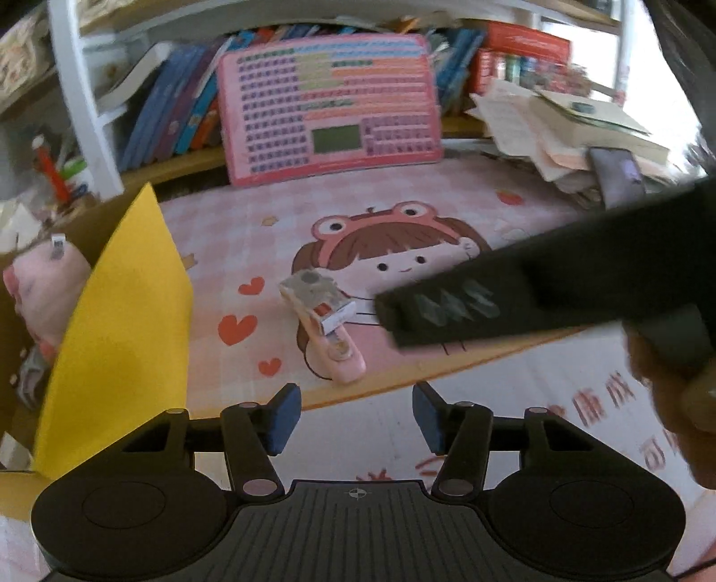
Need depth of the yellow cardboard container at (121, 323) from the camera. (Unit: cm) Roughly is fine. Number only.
15
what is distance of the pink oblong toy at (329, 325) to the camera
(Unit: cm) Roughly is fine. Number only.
22
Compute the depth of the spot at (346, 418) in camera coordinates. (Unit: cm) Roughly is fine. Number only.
20
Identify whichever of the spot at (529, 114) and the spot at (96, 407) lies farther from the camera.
spot at (529, 114)
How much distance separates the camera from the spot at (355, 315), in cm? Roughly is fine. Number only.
26
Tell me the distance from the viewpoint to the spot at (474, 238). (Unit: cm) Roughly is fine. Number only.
33
